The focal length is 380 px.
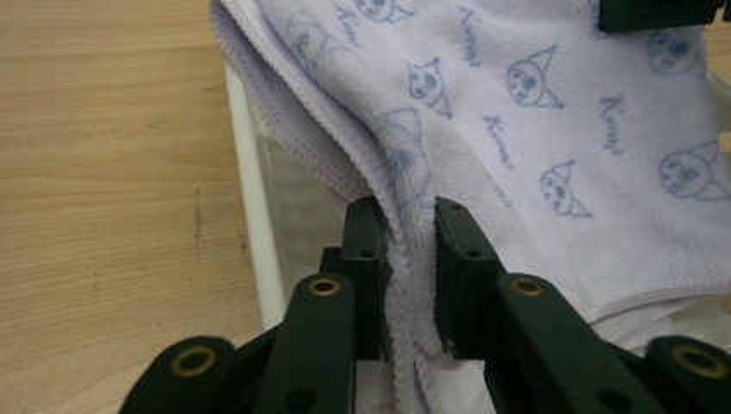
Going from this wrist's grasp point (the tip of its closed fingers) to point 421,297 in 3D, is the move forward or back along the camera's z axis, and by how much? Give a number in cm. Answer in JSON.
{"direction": "back", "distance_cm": 2.2}

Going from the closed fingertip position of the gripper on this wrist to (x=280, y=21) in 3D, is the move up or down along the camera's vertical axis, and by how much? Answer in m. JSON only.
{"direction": "up", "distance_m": 0.056}

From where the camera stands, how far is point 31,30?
25.1 centimetres

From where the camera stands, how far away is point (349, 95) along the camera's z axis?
91 millimetres

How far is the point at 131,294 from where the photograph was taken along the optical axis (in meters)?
0.16

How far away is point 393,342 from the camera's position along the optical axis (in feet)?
0.29

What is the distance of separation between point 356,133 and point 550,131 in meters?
0.11

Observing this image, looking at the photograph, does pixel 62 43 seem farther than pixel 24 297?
Yes

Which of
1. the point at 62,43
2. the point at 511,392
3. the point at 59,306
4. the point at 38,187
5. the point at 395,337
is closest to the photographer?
the point at 511,392

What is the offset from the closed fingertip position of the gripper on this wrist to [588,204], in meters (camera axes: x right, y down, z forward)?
(0.089, -0.009, 0.051)

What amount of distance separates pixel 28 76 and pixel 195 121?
108mm

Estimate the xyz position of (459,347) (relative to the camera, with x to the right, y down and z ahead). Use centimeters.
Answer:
(2.0, 3.0, 8.1)

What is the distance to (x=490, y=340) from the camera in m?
0.08

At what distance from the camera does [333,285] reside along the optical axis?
7.2cm

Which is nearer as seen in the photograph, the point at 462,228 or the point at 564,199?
the point at 462,228

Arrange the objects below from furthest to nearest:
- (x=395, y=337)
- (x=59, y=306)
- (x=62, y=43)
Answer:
(x=62, y=43) > (x=59, y=306) > (x=395, y=337)

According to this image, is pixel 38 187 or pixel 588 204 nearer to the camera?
pixel 588 204

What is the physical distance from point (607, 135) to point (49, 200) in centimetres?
26.7

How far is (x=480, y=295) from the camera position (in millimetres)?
77

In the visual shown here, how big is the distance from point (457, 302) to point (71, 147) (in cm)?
22.5

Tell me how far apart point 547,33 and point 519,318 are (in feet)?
0.50

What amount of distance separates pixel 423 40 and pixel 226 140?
0.13 meters

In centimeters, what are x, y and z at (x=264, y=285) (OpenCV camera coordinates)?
(-2.1, 1.6, 7.6)

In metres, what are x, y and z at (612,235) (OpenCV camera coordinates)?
(0.108, 0.012, 0.163)

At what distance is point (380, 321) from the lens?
7.9 cm

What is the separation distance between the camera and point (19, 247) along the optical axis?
16.9cm

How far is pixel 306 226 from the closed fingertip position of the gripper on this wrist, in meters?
0.09
